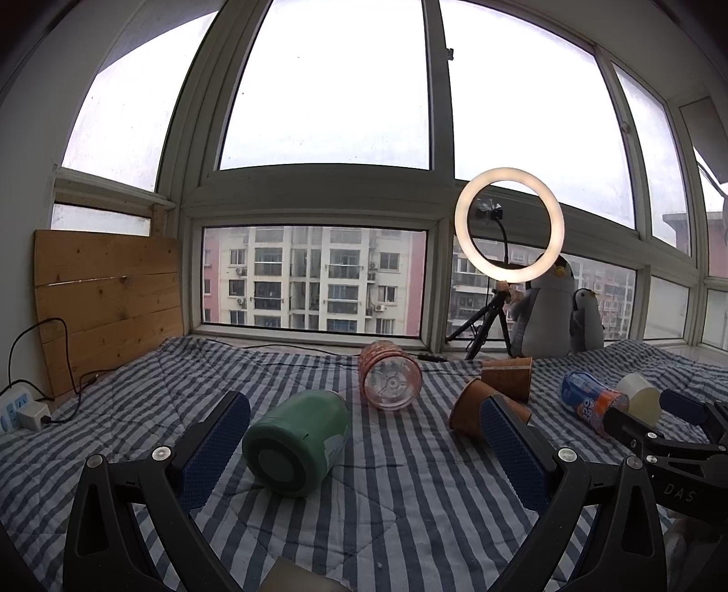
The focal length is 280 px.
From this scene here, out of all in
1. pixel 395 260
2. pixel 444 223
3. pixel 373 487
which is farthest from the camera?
pixel 395 260

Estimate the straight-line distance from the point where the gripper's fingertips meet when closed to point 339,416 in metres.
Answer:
0.145

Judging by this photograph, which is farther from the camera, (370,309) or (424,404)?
(370,309)

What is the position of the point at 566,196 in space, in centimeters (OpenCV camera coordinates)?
(64.6, -36.5, 67.4)

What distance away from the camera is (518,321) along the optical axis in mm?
660

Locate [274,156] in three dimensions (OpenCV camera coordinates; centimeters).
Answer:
(-24.3, -40.9, 63.8)

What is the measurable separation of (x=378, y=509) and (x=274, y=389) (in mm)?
272

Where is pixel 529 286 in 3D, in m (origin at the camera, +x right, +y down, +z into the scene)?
(0.441, -0.066, 0.660)

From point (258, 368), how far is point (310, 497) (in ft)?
1.059

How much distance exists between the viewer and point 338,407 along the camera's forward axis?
26.5cm

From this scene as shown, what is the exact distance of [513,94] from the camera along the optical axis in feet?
2.009

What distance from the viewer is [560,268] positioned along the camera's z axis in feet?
1.938

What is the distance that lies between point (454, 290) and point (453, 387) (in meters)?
0.329

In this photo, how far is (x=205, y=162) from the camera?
61.4 cm

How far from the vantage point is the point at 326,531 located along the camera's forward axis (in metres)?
0.163

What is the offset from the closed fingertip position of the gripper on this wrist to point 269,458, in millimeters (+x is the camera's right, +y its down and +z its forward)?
(-77, 85, 65)

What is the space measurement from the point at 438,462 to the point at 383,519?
99mm

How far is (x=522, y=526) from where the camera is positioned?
152mm

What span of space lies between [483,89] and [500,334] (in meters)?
0.763

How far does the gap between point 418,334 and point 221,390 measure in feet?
1.710

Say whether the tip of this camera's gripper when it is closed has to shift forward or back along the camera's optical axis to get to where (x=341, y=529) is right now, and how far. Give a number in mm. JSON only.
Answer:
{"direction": "forward", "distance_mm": 36}

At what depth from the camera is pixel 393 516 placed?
18.3cm

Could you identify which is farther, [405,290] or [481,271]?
[405,290]

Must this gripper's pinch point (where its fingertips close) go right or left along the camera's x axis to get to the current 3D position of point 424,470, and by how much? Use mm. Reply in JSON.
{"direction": "right", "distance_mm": 60}

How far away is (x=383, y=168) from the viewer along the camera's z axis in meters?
0.622

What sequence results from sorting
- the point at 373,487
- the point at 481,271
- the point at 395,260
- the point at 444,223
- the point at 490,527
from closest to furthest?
the point at 490,527, the point at 373,487, the point at 481,271, the point at 444,223, the point at 395,260

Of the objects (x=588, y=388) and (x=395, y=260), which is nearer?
(x=588, y=388)
